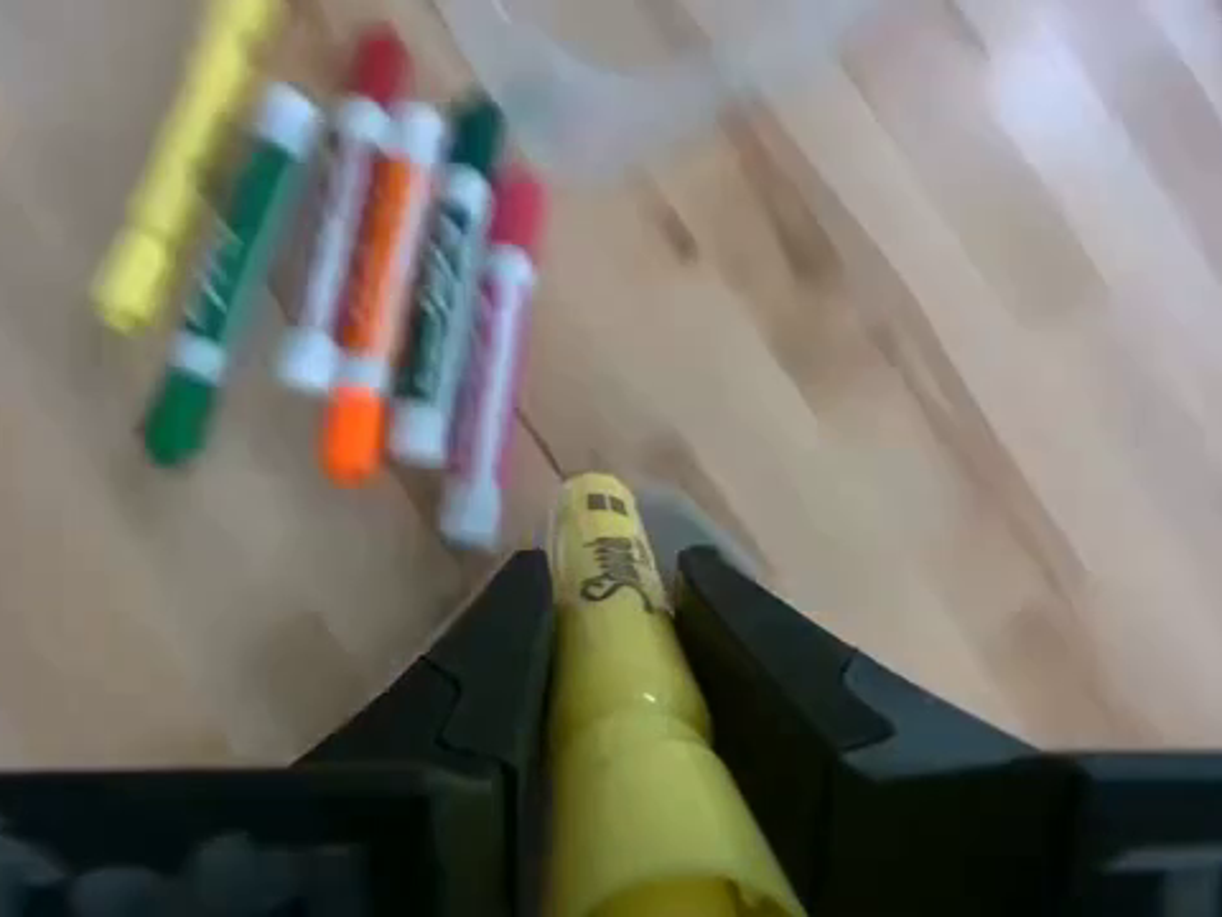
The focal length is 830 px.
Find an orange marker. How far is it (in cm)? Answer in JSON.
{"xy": [403, 182], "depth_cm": 26.0}
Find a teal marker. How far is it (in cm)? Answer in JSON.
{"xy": [250, 227], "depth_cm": 25.3}
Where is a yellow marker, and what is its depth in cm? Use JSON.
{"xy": [663, 852], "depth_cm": 5.8}
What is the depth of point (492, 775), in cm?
5.4
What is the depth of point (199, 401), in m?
0.25
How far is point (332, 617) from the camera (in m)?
0.26
